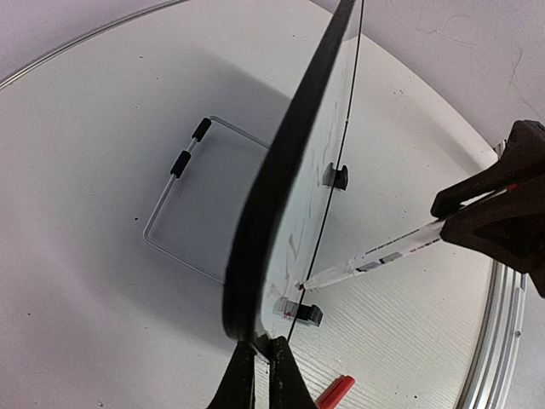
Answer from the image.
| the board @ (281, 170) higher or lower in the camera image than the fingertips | higher |
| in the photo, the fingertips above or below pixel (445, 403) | above |
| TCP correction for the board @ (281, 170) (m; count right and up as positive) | +0.003, +0.070 |
